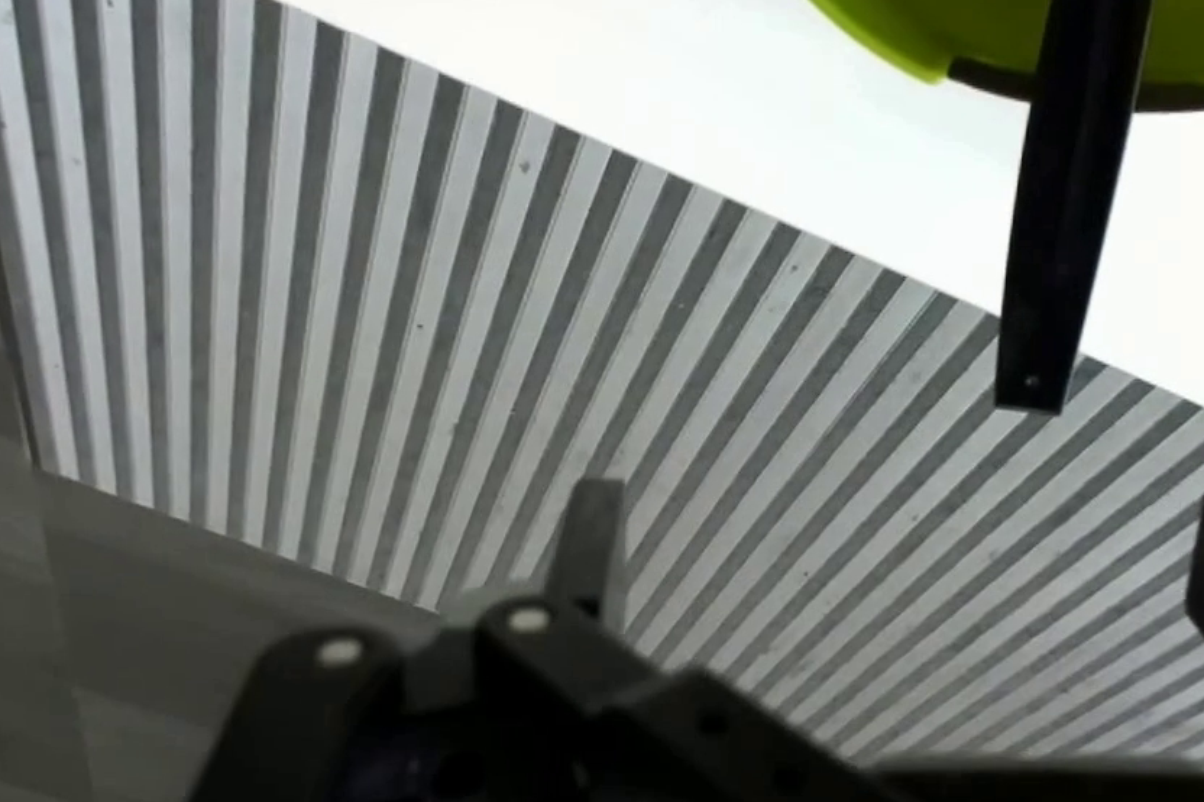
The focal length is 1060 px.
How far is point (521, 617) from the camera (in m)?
0.12
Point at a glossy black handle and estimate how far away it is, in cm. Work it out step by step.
Pixel: (1094, 39)
Endpoints: (1027, 138), (1122, 156)
Span in the image = sqrt((1122 - 1027)^2 + (156 - 138)^2) = 97 px
Real span: about 2.0 cm
Distance from the camera = focal length * real span / span in the image = 1060 * 2.0 / 97 = 21.9 cm
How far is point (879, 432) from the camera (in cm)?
46.2
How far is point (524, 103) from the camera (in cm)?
36.1
